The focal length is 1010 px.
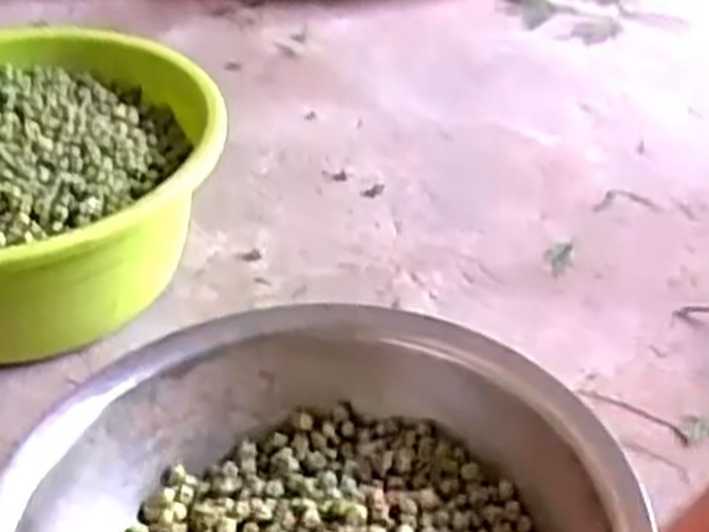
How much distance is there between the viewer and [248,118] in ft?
4.361

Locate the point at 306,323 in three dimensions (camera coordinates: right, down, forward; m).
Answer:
(-0.040, 0.047, 0.827)

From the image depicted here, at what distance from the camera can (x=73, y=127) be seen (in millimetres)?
1042

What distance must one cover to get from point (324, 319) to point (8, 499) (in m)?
0.279

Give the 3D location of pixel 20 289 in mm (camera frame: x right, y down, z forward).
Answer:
(-297, 21, 896)

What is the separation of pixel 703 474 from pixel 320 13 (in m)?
0.954

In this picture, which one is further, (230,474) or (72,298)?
(72,298)

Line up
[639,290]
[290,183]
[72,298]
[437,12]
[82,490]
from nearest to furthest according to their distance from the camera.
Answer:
[82,490] < [72,298] < [639,290] < [290,183] < [437,12]

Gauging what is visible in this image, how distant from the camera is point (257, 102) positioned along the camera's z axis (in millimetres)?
1356

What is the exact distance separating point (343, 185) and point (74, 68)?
1.095 feet

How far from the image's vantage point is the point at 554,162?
1263 millimetres

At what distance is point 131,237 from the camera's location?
0.890 m

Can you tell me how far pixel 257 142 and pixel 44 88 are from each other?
0.291 meters

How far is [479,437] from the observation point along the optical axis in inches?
31.76

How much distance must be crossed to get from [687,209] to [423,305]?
1.117ft

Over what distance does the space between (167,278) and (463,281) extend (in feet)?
1.024

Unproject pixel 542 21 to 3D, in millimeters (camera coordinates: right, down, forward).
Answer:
(297, -385, 1599)

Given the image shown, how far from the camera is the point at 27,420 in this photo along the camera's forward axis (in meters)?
0.929

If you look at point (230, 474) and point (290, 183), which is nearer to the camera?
point (230, 474)

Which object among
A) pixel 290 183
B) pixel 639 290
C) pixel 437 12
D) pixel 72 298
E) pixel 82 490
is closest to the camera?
pixel 82 490

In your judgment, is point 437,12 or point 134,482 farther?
point 437,12

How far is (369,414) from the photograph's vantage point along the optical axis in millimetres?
848

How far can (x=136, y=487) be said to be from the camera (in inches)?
31.56
